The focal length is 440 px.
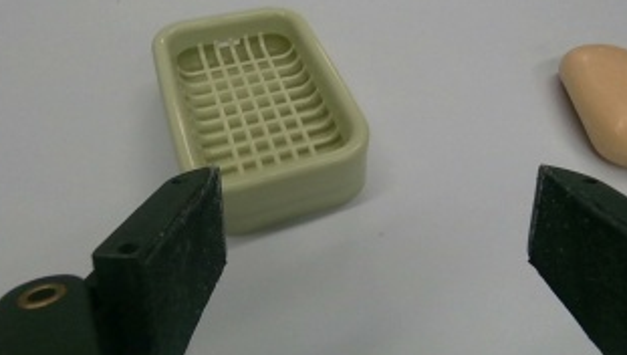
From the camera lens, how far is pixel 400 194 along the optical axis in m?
0.22

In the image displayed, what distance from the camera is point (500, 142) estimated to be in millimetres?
239

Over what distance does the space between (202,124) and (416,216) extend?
0.11 m

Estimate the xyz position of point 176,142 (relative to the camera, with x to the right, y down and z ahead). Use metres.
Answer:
(-0.059, -0.015, 0.192)

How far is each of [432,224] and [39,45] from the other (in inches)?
10.27

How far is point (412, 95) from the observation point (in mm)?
259

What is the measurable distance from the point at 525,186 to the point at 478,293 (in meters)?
0.07

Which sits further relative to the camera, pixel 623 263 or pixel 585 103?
pixel 585 103

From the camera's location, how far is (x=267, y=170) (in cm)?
18.3

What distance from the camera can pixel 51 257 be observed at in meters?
0.19

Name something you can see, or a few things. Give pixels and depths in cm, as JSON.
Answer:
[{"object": "pale green soap dish", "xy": [263, 111], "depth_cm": 22.5}, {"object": "peach soap bar", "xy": [623, 105], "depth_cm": 22.4}]

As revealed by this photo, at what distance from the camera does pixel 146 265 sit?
0.07m

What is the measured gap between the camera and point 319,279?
189 mm

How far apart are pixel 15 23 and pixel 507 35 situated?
332 mm

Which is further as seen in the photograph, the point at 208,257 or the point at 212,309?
the point at 212,309

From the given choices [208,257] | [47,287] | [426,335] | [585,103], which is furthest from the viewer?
[585,103]

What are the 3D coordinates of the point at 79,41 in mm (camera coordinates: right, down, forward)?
(-149, -87, 282)

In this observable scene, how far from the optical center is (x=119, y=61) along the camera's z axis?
27.1 centimetres
